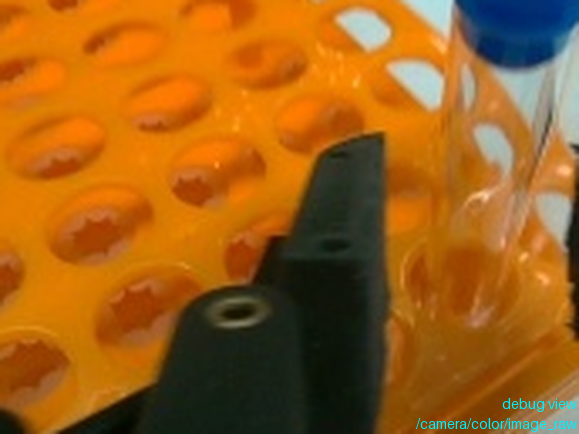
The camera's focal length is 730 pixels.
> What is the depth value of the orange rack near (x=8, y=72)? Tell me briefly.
That's 0.167 m.
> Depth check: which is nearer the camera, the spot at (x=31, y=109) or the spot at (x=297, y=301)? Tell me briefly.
The spot at (x=297, y=301) is closest.
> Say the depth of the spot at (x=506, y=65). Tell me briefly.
It's roughly 0.075 m from the lens.
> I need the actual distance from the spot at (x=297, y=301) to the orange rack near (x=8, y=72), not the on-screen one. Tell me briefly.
About 0.116 m apart.
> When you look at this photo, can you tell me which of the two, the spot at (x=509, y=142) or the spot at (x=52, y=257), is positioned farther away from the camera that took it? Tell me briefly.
the spot at (x=52, y=257)
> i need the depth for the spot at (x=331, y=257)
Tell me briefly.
0.074 m or so.
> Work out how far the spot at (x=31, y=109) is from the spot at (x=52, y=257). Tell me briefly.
That's roughly 0.039 m.
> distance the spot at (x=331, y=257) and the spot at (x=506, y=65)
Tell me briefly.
roughly 0.028 m
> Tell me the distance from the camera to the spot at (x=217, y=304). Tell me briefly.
0.075 m, roughly.
